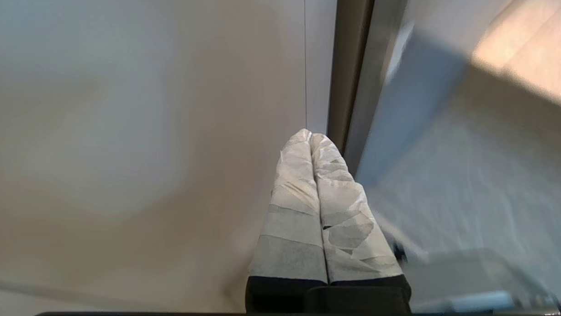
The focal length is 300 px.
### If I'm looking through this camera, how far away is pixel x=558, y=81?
1.226 metres.

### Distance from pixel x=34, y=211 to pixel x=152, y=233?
0.182 metres.

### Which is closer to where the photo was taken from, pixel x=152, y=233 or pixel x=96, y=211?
Pixel x=96, y=211.

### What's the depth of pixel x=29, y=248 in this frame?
0.315 metres.

